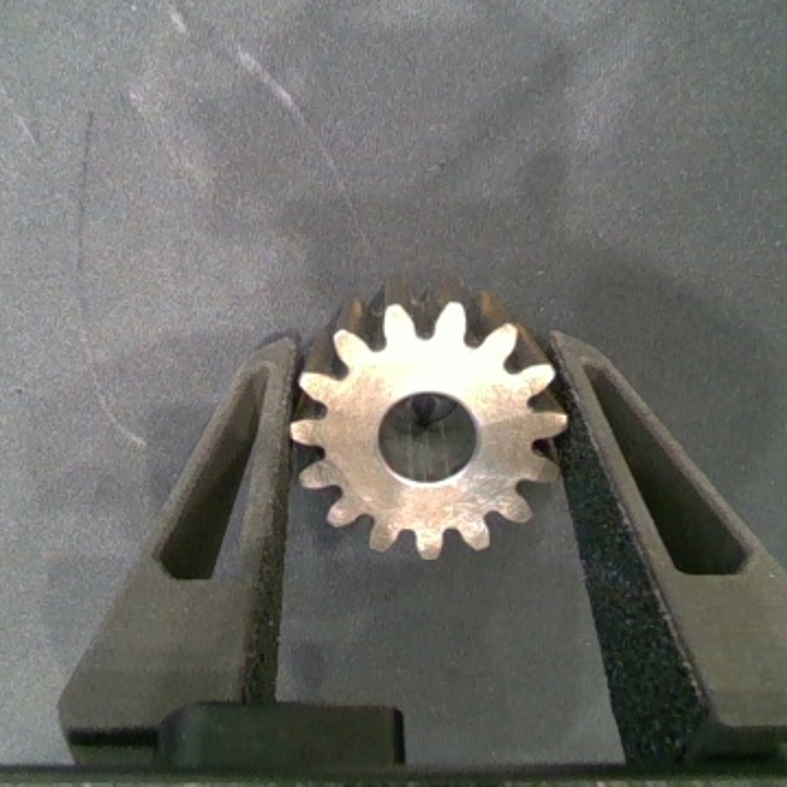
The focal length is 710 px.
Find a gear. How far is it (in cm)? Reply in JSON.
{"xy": [427, 372], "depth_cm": 10.6}
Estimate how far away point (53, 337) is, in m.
0.136
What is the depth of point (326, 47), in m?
0.116
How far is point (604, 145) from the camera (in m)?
0.118
